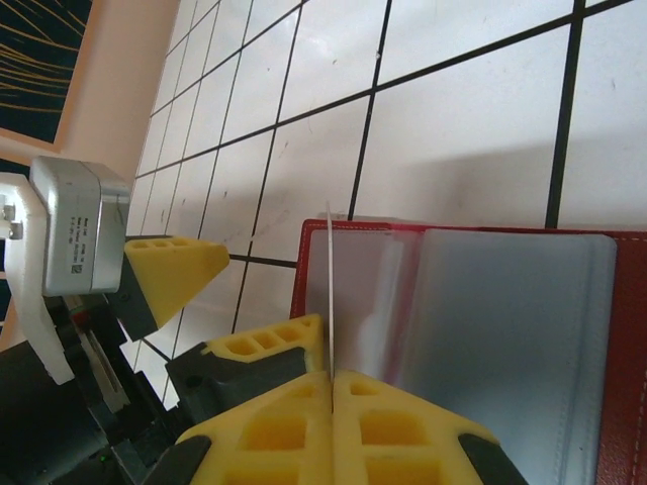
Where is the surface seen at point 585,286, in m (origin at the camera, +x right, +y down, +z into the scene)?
(0.074, 0.011, 0.112)

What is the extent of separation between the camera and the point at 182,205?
417mm

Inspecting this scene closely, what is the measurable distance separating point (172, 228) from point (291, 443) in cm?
39.2

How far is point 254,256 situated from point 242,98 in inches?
6.32

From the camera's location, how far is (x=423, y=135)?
0.602 ft

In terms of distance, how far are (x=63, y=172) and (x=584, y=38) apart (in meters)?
0.18

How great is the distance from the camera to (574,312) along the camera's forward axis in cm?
11.2

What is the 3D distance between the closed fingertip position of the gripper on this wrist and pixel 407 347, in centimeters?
6.9

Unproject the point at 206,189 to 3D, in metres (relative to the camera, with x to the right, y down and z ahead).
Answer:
(-0.109, -0.054, 0.374)

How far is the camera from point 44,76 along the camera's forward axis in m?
0.60

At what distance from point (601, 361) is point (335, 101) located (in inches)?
7.61

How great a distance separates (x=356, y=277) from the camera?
0.18 m

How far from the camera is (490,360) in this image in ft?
0.42

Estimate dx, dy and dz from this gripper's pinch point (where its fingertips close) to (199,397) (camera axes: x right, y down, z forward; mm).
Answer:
(-44, 17, 41)

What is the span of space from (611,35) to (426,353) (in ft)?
0.41

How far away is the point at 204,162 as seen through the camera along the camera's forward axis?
39.3 cm

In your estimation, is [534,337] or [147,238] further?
[147,238]

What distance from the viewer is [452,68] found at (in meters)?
0.18

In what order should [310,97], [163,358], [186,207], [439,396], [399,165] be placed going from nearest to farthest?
[439,396], [399,165], [310,97], [163,358], [186,207]

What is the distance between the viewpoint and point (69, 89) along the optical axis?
61.3cm

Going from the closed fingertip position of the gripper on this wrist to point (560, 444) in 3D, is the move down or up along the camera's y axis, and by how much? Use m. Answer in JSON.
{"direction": "down", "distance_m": 0.020}

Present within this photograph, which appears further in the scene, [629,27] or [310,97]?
[310,97]

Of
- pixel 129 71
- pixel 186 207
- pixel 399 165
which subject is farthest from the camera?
pixel 129 71

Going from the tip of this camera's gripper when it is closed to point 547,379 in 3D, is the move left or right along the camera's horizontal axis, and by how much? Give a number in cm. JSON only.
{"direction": "right", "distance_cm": 6.3}

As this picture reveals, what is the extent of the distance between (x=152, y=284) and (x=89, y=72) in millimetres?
563

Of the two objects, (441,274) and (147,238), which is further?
(147,238)

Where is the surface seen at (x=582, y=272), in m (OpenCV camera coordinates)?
(0.074, 0.007, 0.113)
